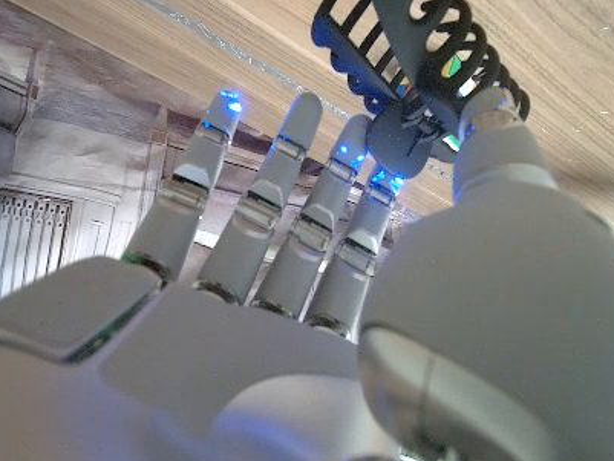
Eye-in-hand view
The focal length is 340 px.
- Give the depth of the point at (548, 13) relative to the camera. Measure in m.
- It's about 0.207 m away.
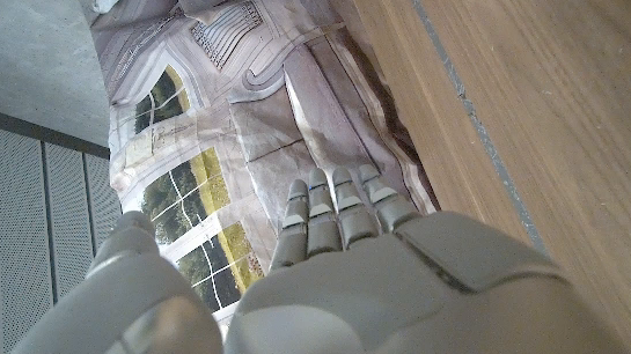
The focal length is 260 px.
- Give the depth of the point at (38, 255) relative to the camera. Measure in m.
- It's about 1.017 m away.
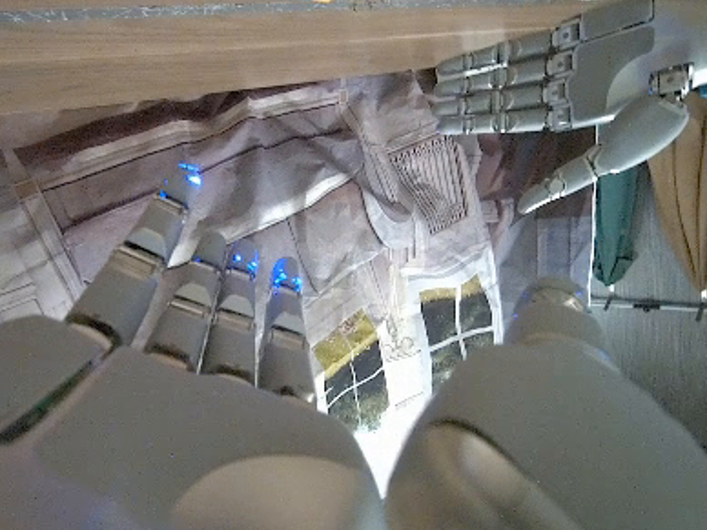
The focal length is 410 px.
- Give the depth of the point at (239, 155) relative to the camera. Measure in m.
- It's about 0.649 m away.
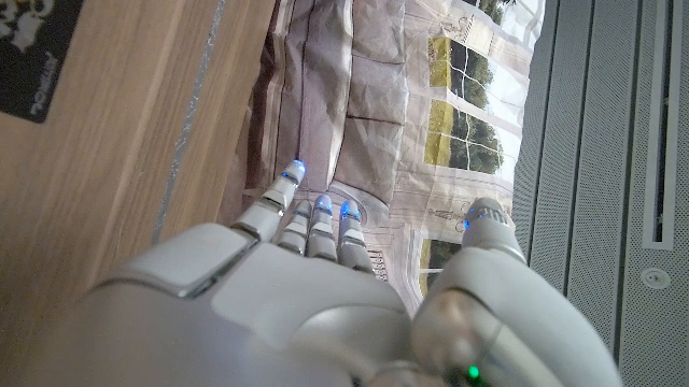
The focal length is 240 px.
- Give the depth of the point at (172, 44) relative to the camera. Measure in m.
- It's about 0.225 m away.
